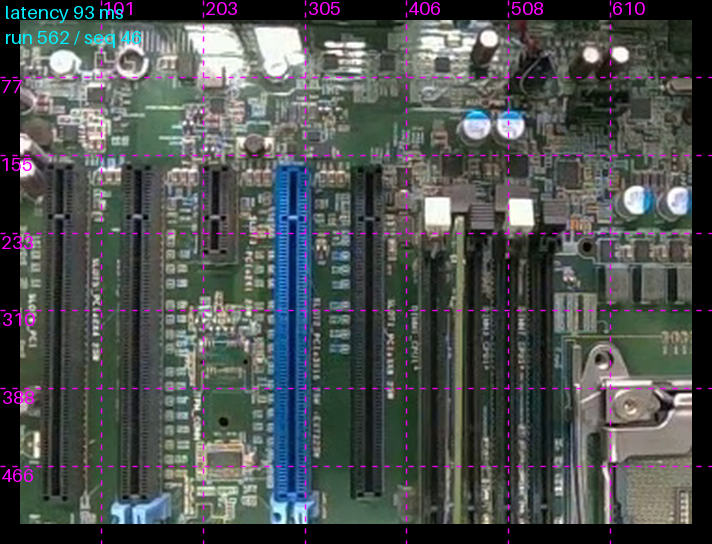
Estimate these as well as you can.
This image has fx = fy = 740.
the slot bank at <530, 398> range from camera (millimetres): 204
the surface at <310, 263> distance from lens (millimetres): 206
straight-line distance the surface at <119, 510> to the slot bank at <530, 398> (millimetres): 114
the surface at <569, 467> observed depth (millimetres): 202
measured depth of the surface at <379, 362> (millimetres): 205
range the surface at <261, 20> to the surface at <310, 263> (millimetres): 71
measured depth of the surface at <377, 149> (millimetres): 213
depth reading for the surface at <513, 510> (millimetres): 201
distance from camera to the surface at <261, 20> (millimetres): 215
